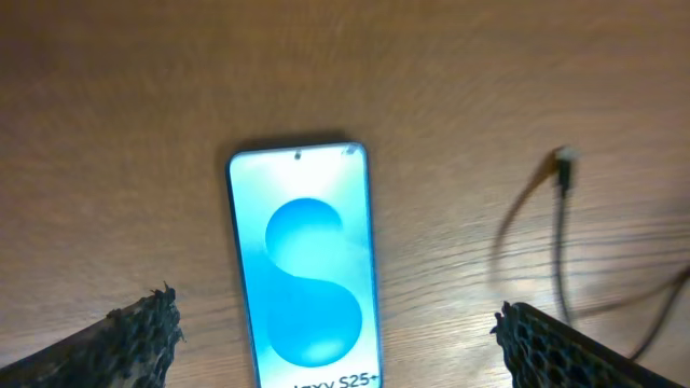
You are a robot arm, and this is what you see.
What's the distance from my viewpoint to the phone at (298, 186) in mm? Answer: about 187 mm
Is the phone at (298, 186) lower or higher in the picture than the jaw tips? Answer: higher
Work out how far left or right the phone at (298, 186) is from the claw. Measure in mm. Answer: left: 25 mm
